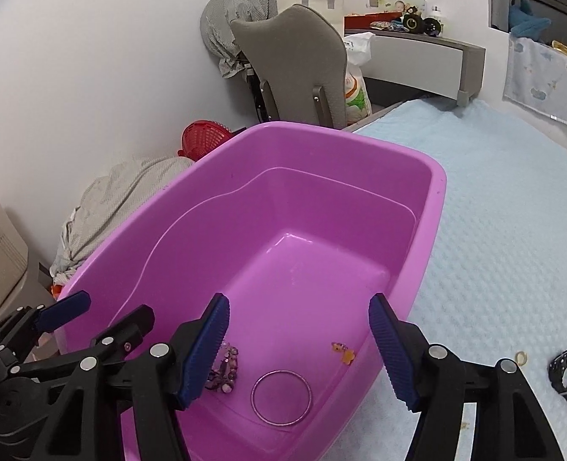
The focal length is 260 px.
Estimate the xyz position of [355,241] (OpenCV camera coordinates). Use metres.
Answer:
(0.102, 0.015, 0.360)

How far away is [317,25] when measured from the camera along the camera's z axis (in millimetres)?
493

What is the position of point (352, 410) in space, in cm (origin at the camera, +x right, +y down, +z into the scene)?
(3.2, 8.7, 10.0)

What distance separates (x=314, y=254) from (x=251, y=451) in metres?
0.29

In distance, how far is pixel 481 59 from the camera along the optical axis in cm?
64.2

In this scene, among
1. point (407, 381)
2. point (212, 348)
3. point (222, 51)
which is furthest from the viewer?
point (222, 51)

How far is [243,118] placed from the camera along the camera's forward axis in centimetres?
130.7

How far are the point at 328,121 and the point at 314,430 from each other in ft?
2.73

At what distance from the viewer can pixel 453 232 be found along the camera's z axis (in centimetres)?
37.6

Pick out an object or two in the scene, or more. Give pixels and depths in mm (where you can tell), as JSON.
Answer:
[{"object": "pink plastic tub", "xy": [420, 221], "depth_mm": 176}, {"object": "beaded bracelet", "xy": [226, 371]}, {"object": "small orange trinket", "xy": [344, 352], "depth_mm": 283}, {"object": "small ring", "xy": [522, 357]}, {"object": "thin metal bangle", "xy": [282, 392]}, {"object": "light blue bedspread", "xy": [509, 225], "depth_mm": 358}]

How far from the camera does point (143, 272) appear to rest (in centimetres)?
25.4

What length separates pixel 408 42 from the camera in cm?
62.0

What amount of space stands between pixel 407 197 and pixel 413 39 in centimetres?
73.8

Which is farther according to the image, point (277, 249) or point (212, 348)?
point (277, 249)

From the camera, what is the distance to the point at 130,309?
0.25 metres

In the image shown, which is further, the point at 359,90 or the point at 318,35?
the point at 359,90

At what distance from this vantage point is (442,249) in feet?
1.18

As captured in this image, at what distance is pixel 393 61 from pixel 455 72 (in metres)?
0.23
